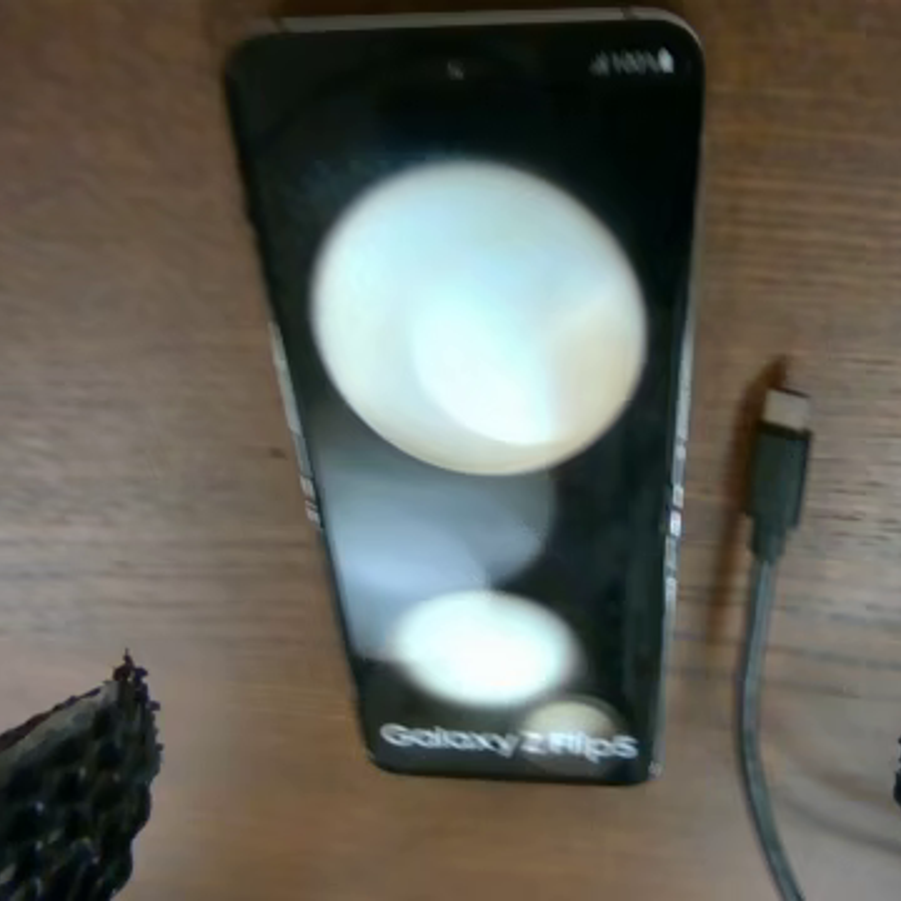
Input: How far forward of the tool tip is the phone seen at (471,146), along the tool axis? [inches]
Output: 2.3 in.
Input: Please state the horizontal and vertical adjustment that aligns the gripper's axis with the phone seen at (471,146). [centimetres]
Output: Left by 1.0 cm / up by 6.0 cm.
